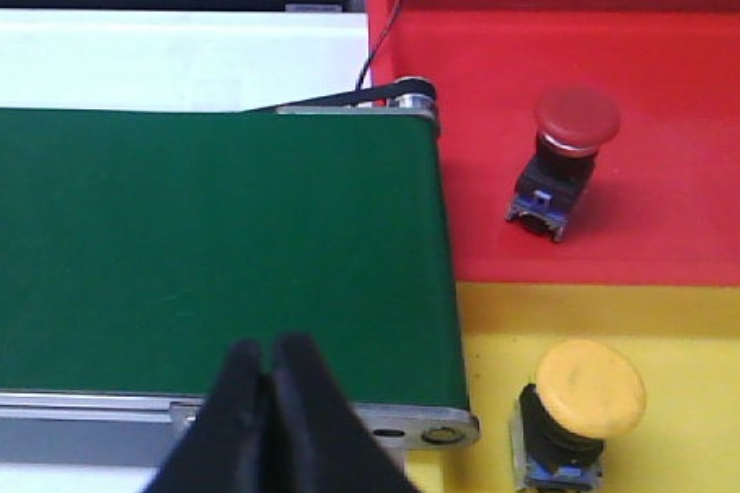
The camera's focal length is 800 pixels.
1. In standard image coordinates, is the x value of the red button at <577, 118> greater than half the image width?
yes
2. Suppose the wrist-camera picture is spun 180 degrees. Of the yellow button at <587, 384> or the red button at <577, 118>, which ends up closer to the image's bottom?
the red button
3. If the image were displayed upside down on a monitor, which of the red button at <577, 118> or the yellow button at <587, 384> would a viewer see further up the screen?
the yellow button
